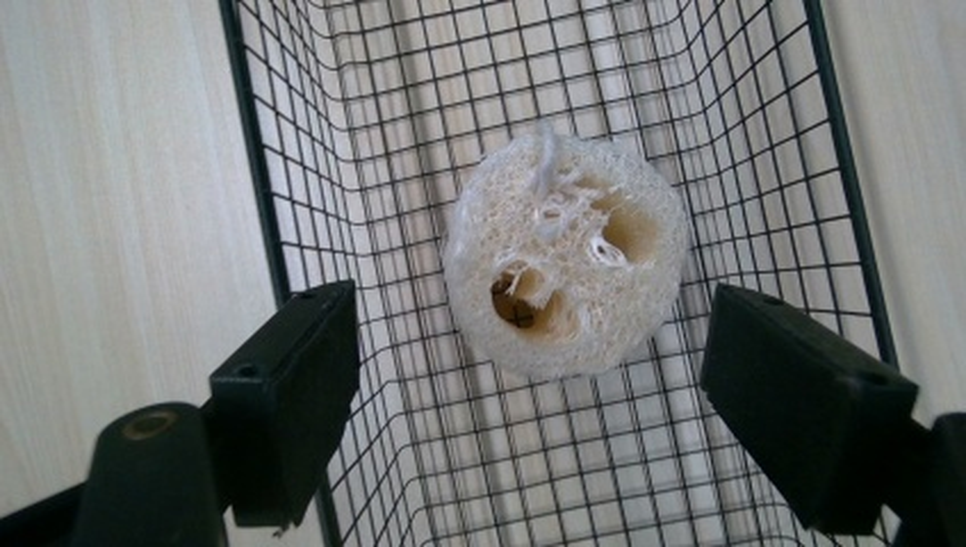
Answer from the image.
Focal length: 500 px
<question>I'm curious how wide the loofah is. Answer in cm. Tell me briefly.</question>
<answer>Width-wise, the loofah comes in at 5.8 centimetres.</answer>
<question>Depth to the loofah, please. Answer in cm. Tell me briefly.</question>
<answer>The distance from the camera to the loofah is 12.0 centimetres.</answer>
